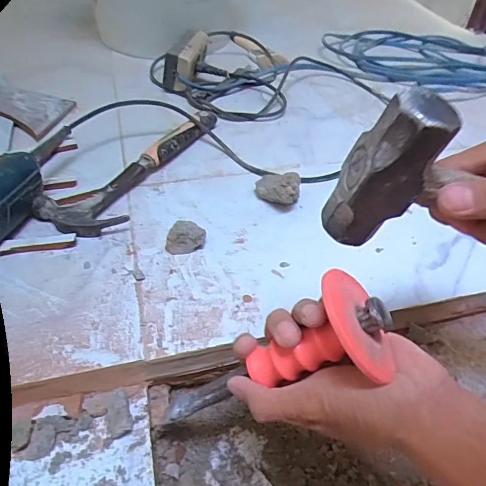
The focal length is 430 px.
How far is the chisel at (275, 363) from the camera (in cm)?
31.4
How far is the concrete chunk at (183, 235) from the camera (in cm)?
46.8
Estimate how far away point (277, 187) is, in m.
0.508
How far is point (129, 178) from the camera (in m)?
0.541
